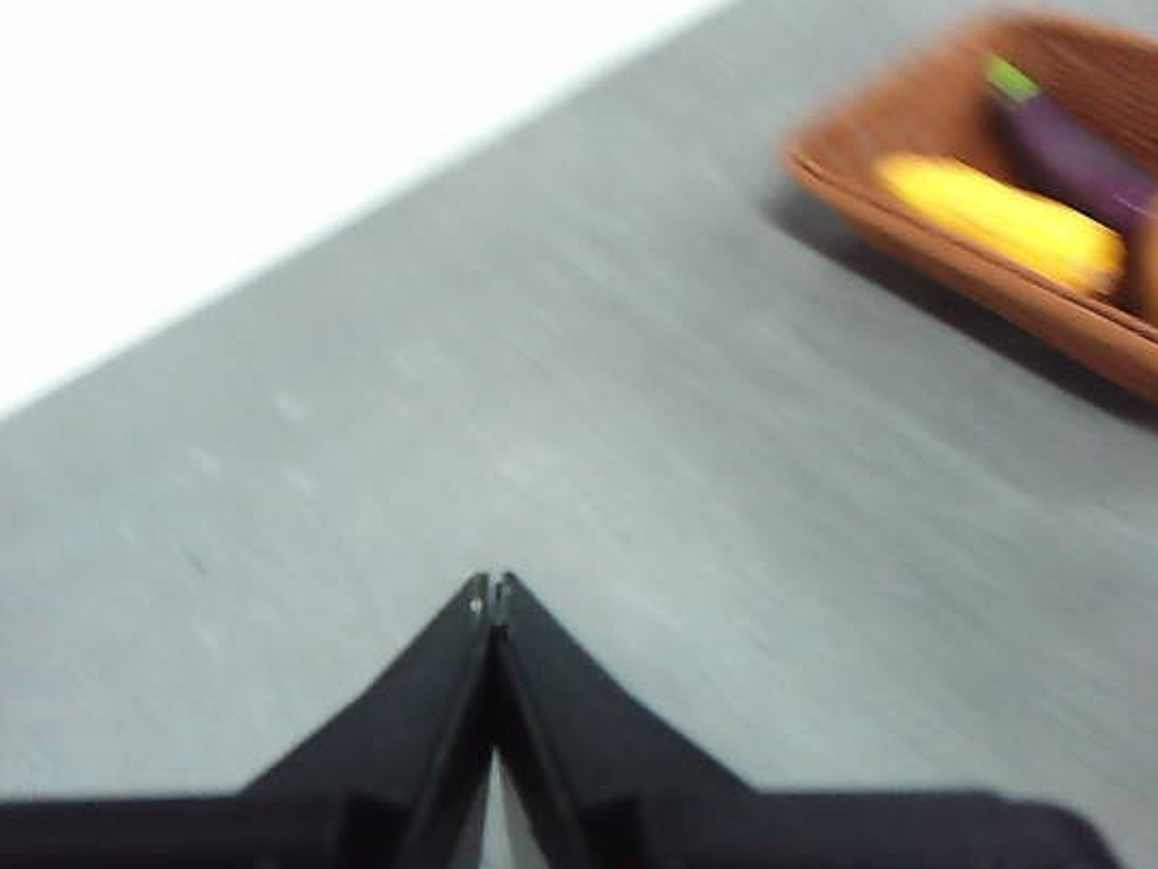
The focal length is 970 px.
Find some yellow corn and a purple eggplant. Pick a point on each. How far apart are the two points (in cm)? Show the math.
Yellow corn: pixel (1026, 226), depth ≈ 46.7 cm
Purple eggplant: pixel (1069, 161), depth ≈ 51.6 cm
Offset in the image plane ≈ 6.6 cm
Depth offset = 51.6 − 46.7 = 4.9 cm
Straight-line distance = √(offset in the image plane² + depth offset²) = √(6.6² + 4.9²) = 8.2 cm
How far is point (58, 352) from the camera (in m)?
0.718
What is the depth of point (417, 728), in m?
0.088
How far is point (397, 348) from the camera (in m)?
0.639
